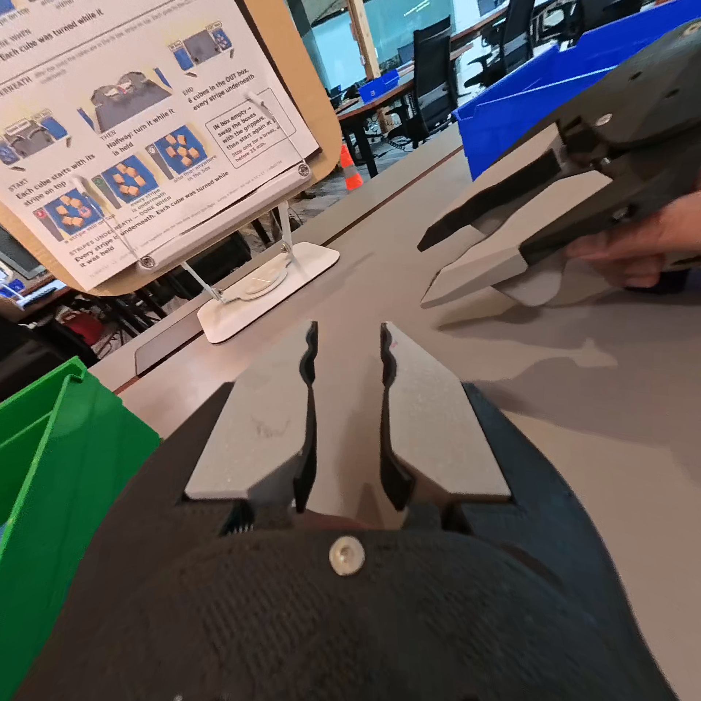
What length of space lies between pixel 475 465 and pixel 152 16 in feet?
1.44

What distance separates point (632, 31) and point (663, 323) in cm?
40.9

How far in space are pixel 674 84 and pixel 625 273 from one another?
9.0 centimetres

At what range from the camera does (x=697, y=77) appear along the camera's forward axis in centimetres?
11.2

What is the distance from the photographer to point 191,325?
474mm

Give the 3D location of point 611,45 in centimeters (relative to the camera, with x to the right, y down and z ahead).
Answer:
(31.7, -37.1, 35.8)

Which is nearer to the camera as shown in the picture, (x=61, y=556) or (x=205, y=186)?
(x=61, y=556)

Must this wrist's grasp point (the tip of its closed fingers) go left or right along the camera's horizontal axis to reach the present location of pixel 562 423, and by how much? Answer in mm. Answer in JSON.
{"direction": "right", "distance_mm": 117}

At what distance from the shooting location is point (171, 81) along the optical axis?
281 mm

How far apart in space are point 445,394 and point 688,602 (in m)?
0.12

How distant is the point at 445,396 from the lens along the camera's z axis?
0.291 ft

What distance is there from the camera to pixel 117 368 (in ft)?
1.54

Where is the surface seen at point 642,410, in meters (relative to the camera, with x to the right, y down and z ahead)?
(0.151, 0.031, 0.152)

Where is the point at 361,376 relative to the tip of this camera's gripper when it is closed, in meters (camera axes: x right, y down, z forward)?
(0.010, 0.036, 0.095)

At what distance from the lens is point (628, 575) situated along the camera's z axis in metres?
0.12

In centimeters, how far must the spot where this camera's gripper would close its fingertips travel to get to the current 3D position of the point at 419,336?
11.8

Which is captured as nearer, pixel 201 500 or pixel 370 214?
pixel 201 500

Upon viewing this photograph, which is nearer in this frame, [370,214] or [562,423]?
[562,423]

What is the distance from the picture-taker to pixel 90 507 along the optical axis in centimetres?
16.1

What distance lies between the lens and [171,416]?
1.034 feet

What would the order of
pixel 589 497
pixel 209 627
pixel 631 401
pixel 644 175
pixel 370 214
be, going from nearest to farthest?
pixel 209 627 < pixel 644 175 < pixel 589 497 < pixel 631 401 < pixel 370 214

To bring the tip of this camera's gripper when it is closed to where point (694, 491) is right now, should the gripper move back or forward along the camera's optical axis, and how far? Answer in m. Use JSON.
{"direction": "back", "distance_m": 0.029}

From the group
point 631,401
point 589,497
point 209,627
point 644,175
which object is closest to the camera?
point 209,627

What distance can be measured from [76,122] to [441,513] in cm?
40.8

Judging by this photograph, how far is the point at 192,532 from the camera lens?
0.06 metres

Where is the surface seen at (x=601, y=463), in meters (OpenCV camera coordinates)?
(0.122, 0.055, 0.143)

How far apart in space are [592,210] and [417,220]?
0.33 m
